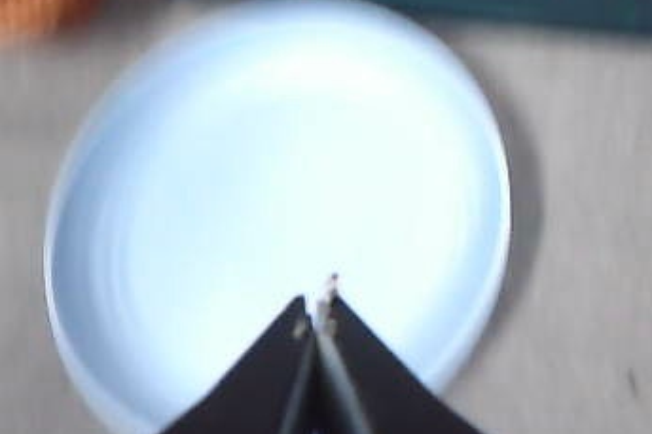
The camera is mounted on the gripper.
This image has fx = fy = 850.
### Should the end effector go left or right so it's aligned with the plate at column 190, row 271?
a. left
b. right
a

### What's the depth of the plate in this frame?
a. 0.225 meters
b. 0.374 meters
b

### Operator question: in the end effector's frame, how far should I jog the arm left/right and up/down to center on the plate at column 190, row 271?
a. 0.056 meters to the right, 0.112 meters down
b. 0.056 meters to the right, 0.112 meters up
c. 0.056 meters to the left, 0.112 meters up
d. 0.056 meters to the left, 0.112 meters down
d

